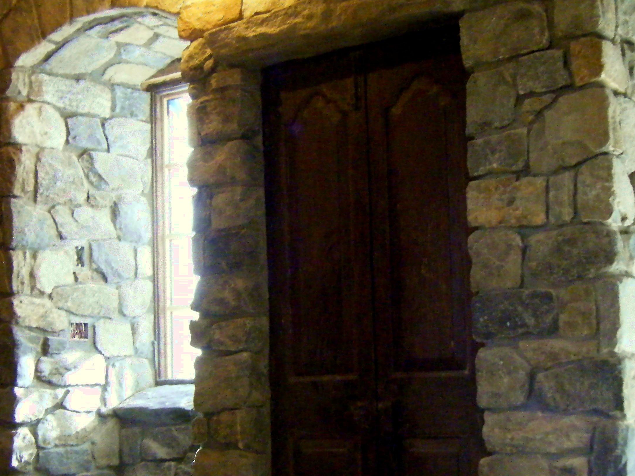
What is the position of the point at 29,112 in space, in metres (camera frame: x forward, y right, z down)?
(4.21, -1.25, -0.54)

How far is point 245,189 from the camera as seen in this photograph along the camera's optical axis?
3462 millimetres

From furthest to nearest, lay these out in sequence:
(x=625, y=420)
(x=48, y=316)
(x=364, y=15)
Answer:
(x=48, y=316) → (x=364, y=15) → (x=625, y=420)

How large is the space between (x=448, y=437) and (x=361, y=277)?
2.00 ft

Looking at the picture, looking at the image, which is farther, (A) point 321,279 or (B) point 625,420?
(A) point 321,279

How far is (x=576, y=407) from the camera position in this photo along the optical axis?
2.68 m

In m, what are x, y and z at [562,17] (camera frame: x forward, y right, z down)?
(2.83, 0.72, -0.65)

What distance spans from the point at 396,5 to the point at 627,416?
1445 millimetres

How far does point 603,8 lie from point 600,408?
1.15m

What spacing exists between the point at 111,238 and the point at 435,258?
1.83 metres

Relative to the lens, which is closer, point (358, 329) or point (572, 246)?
point (572, 246)

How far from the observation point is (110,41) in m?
4.21

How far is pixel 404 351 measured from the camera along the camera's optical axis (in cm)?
314

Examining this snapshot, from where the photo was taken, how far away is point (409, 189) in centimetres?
320

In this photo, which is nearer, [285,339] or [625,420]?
[625,420]

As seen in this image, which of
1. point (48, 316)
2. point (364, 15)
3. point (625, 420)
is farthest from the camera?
point (48, 316)

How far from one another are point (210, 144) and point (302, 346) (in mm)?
820

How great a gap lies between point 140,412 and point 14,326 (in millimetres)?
647

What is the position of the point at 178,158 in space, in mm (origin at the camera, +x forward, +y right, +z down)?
(4604, -663, -377)

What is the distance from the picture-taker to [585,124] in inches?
109

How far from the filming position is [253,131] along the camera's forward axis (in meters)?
3.51

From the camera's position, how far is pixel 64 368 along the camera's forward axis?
4.11 m

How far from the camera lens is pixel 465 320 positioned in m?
3.04
